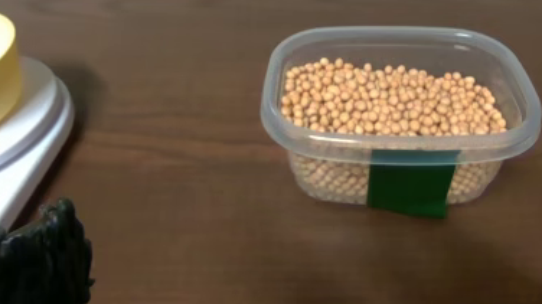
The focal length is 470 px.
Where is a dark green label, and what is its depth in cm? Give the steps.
Pixel: (407, 188)
Opposite edges: (369, 182), (450, 184)
Apparent span = sqrt((450 - 369)^2 + (184 - 182)^2) = 81 px
Physical span ≈ 4.7 cm
Depth = focal length * physical span / apparent span = 470 * 4.7 / 81 = 27.3 cm
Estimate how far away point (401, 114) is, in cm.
28.9
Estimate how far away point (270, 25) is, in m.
0.485
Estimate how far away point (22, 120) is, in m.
0.319
